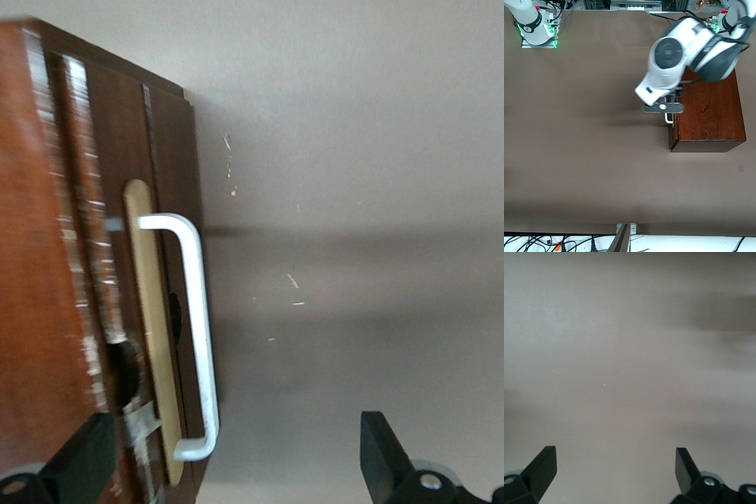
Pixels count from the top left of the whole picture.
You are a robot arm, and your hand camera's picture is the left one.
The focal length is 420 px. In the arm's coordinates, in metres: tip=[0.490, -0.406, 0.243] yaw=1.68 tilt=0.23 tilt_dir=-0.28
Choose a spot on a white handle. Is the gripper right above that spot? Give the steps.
White handle: pixel (195, 335)
Going straight down, the gripper lands at: (276, 251)
Error right in the image: about -0.039 m
Error up in the image: about -0.007 m
Image right, in the arm's axes = (cos(yaw), sin(yaw)) = (cos(1.68), sin(1.68)) = (-0.109, 0.994)
Image up, in the arm's axes = (-sin(yaw), cos(yaw)) = (-0.994, -0.109)
Move = error right * image right + error up * image up = -0.039 * (-0.109, 0.994) + (-0.007) * (-0.994, -0.109) = (0.011, -0.038) m
Goal = tip + move = (0.490, -0.406) + (0.011, -0.038) = (0.501, -0.444) m
Length of the move = sqrt(0.011^2 + (-0.038)^2) = 0.040 m
Lined up (within 0.02 m)? 0.040 >= 0.02, so no
